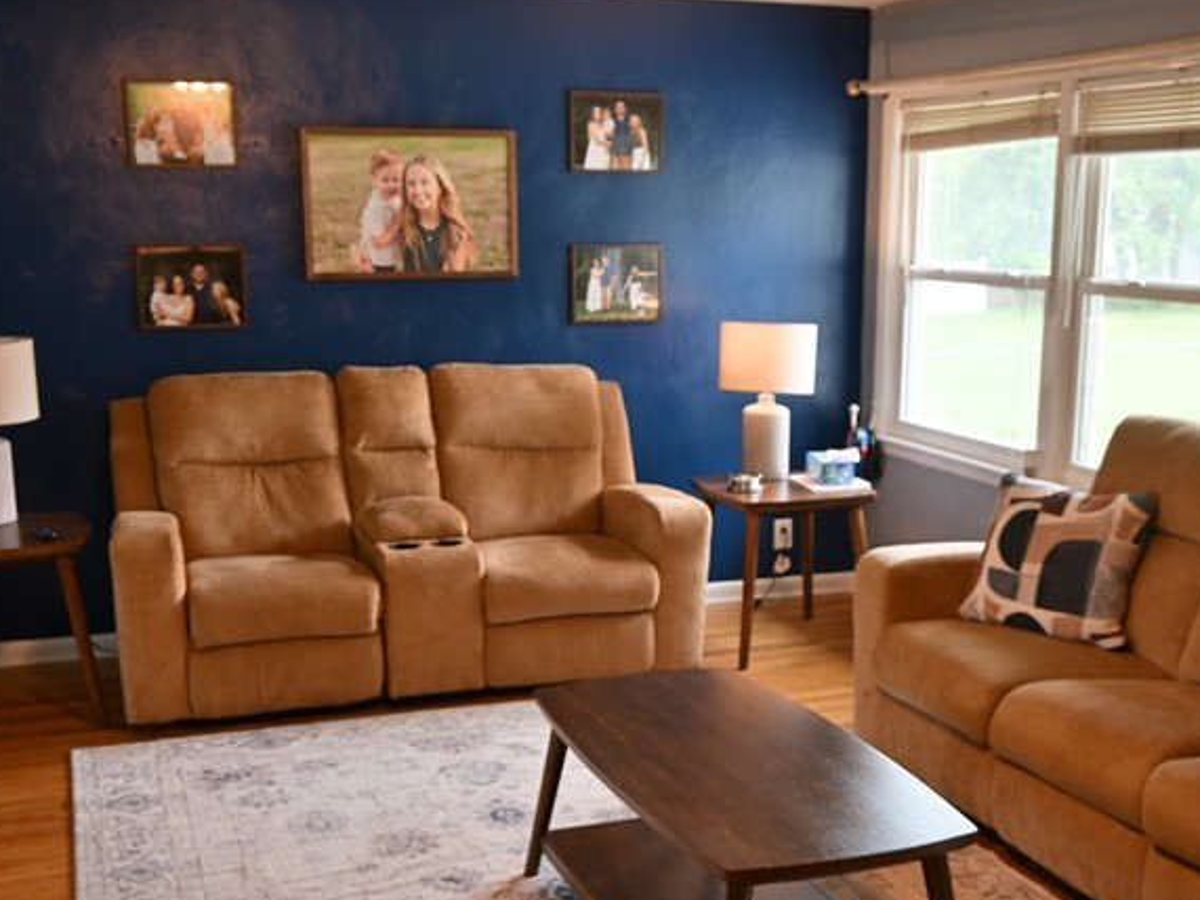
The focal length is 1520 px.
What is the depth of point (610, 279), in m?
6.008
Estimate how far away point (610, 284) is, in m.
6.008
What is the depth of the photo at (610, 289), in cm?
601.9
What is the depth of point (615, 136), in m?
5.873
